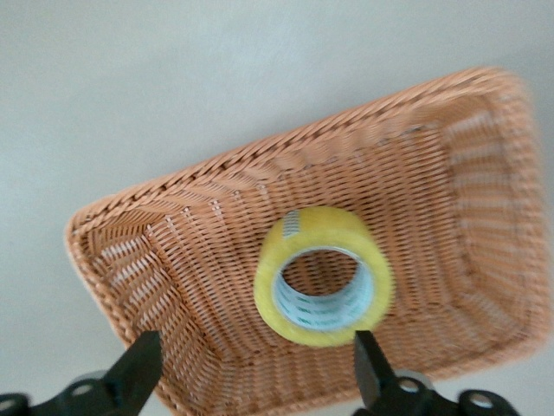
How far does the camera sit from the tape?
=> 12.7 in
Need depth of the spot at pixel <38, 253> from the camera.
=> 12.6 in
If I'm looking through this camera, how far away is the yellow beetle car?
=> The camera can't see the yellow beetle car from here.
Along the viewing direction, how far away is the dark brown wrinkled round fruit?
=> This image doesn't seem to have a dark brown wrinkled round fruit in it.
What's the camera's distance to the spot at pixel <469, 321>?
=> 12.1 in
